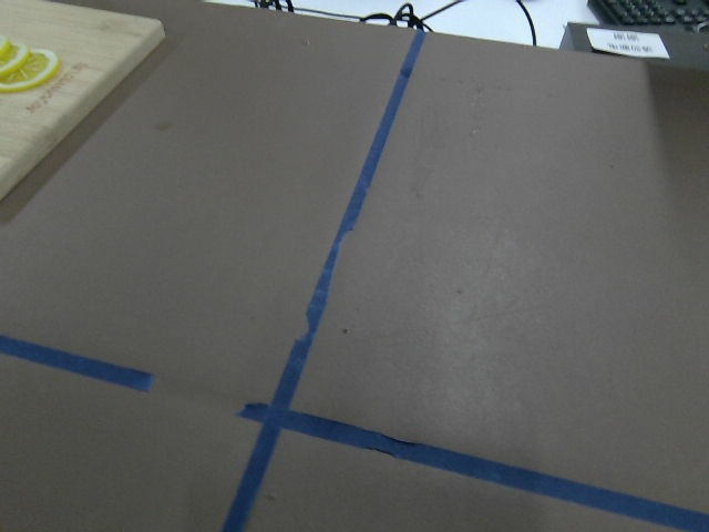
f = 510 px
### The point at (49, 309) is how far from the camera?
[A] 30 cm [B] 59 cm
[A]

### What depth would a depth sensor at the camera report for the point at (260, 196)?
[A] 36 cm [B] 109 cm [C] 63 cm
[A]

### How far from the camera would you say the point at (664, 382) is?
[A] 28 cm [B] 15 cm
[A]

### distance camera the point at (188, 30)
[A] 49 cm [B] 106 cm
[A]

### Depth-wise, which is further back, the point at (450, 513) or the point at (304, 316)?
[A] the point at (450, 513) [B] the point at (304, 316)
[B]

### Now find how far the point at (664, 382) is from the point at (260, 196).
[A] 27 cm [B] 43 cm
[A]

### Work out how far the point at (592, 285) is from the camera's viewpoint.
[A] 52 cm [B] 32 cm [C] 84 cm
[B]

